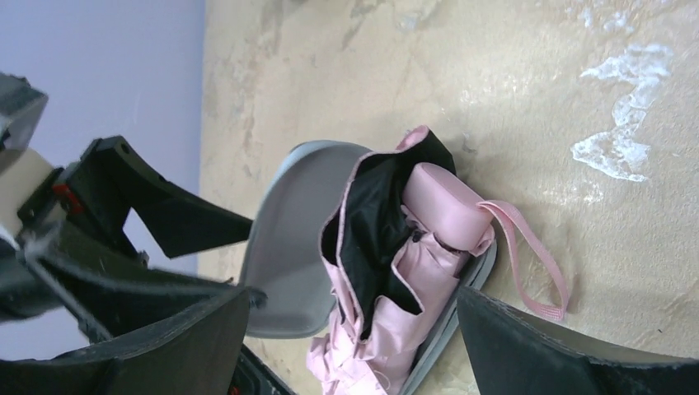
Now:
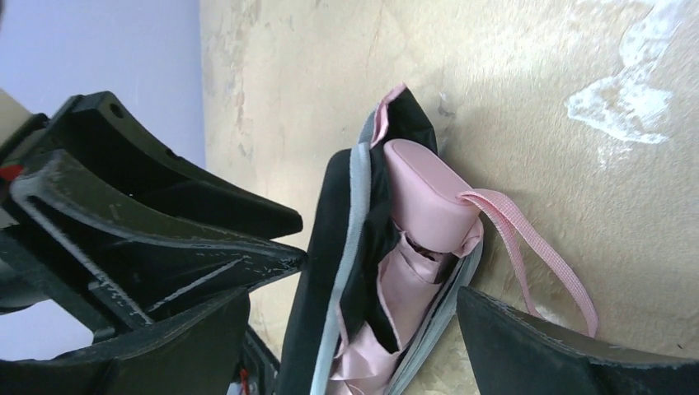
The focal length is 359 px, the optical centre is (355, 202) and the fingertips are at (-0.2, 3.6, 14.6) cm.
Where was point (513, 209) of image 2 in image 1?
[519, 216]
